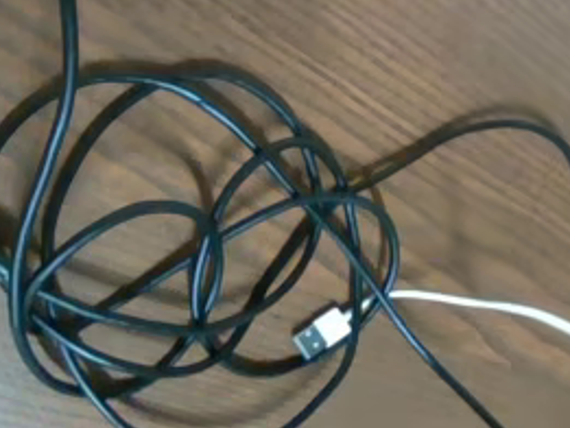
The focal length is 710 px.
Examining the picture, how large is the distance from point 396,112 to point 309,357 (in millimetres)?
121

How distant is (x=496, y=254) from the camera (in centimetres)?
38.7

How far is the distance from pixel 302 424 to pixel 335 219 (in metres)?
0.100

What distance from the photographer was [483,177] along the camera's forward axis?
14.75 inches

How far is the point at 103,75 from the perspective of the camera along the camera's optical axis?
0.863ft

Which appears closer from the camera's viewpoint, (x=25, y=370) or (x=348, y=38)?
(x=25, y=370)

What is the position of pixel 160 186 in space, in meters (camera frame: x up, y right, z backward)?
(0.011, -0.050, -0.283)

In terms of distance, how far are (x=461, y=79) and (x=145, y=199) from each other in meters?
0.172

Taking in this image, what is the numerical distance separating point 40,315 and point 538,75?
278 mm

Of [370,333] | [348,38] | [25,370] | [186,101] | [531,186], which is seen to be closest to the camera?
[25,370]

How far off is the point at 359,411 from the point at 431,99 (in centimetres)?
15.7

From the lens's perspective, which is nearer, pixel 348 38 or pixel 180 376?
pixel 180 376

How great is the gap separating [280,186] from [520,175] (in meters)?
0.148

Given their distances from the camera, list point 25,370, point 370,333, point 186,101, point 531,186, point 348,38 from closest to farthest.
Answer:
point 25,370 → point 186,101 → point 348,38 → point 370,333 → point 531,186

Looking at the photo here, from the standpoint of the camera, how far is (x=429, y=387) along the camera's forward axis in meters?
0.377

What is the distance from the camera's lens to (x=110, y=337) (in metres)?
0.280

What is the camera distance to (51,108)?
25.7 cm

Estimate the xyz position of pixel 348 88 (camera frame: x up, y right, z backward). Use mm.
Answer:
(55, 27, -324)

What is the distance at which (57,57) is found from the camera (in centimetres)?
25.6

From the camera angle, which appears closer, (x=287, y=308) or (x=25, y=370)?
(x=25, y=370)

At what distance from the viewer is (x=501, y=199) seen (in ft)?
1.259

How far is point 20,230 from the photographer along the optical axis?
0.249 metres

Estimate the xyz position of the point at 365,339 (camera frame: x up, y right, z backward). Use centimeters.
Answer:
(-6.2, 3.9, -34.9)
